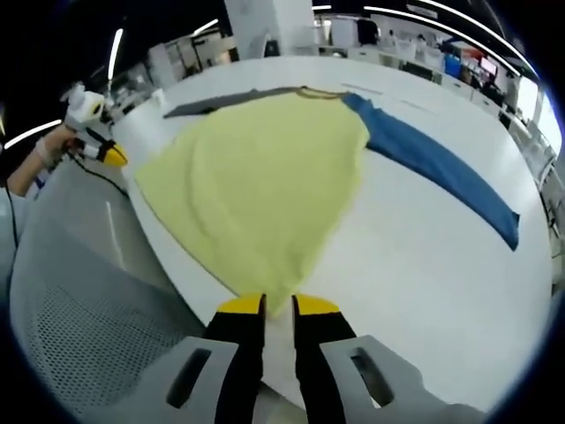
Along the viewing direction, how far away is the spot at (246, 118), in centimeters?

Approximately 33.2 centimeters.

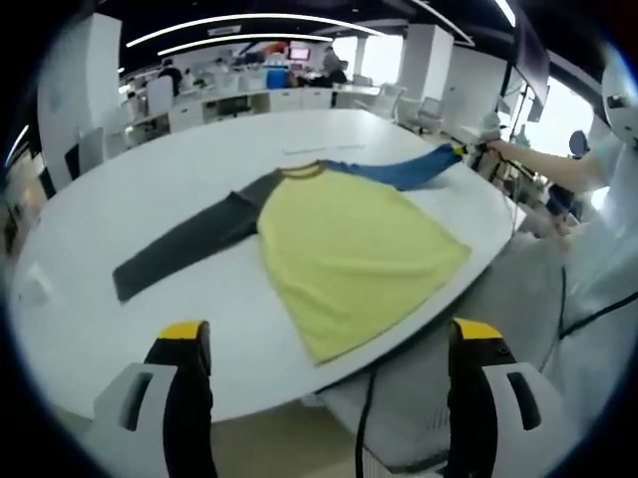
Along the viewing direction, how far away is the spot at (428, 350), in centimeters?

Approximately 23.7 centimeters.

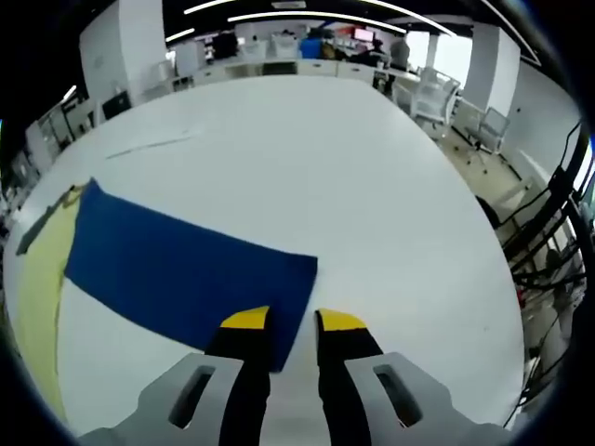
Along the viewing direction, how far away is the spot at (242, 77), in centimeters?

Approximately 203.6 centimeters.

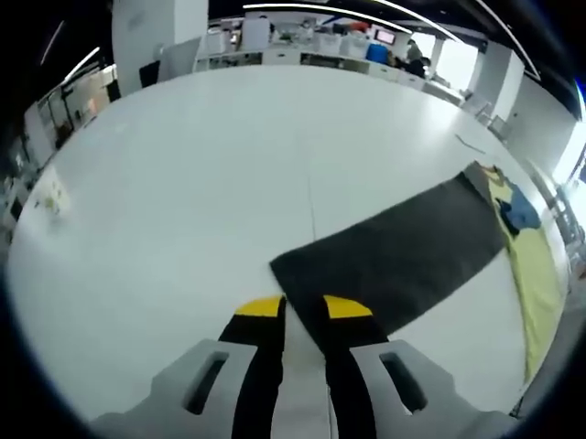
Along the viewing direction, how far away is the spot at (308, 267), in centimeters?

Approximately 13.5 centimeters.

